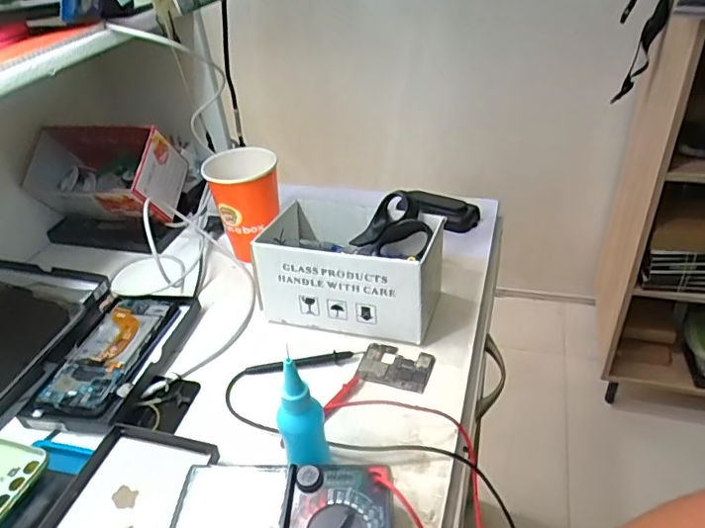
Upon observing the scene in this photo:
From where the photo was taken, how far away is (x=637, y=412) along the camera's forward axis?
133.9 cm

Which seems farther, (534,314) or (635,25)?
(534,314)

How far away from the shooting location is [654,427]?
133.9 cm

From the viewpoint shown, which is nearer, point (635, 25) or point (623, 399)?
point (635, 25)

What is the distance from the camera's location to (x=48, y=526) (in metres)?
0.415

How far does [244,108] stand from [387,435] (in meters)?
1.605

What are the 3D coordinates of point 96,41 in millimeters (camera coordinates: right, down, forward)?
(-279, -243, 604)

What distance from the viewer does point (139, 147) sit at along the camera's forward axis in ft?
2.462

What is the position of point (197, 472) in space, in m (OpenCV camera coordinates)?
(-0.113, 0.152, 0.403)

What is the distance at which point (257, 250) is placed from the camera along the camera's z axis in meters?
0.557

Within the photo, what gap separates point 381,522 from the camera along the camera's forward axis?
367 mm

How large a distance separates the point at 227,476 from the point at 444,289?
0.325m

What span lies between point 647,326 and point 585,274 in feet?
1.393

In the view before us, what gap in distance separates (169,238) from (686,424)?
1.256 m

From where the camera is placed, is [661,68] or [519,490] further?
[519,490]

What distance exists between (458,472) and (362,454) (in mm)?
79

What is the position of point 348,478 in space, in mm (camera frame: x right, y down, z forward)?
(-3, 152, 393)

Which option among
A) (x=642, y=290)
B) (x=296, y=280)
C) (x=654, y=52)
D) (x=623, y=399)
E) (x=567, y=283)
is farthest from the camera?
(x=567, y=283)

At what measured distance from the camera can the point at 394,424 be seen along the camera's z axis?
1.566 ft

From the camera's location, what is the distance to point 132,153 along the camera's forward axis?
30.06 inches

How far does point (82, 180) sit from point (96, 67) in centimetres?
20.1

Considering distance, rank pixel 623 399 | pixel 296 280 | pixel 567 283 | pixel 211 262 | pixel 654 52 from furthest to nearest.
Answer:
pixel 567 283 → pixel 623 399 → pixel 654 52 → pixel 211 262 → pixel 296 280

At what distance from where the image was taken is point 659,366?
129.3 centimetres
